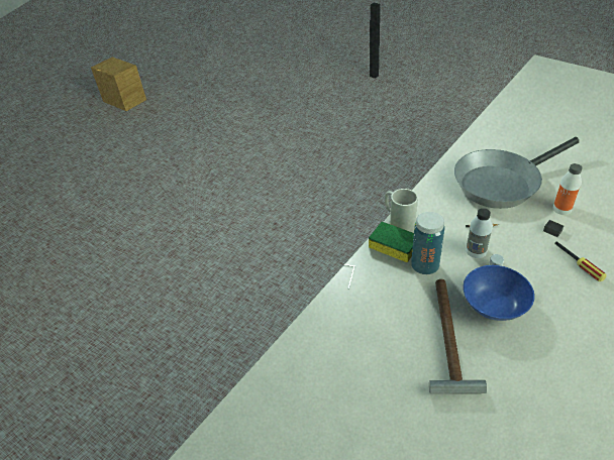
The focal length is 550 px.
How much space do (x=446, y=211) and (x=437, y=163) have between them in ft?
0.712

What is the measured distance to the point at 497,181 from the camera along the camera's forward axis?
1.542 metres

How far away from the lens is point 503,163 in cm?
158.4

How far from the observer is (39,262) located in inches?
93.98

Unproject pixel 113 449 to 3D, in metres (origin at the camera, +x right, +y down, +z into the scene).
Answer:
(-0.598, 0.684, 1.744)

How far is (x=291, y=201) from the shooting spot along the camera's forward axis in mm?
2572

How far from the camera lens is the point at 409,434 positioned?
1.017m

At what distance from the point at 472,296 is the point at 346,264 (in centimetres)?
30.9

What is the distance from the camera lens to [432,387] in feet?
3.468

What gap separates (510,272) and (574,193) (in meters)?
0.324

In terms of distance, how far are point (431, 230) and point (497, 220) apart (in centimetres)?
32.2

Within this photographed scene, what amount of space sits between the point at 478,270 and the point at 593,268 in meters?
0.278

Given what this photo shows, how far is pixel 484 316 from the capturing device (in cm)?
116.4

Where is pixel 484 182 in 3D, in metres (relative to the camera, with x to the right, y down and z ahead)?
(0.509, -0.138, 1.543)

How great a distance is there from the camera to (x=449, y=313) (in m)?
1.187

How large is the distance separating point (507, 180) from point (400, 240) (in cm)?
43.1

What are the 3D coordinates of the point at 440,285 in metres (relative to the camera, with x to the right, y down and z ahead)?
(0.309, 0.129, 1.244)

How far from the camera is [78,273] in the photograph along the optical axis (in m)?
2.322
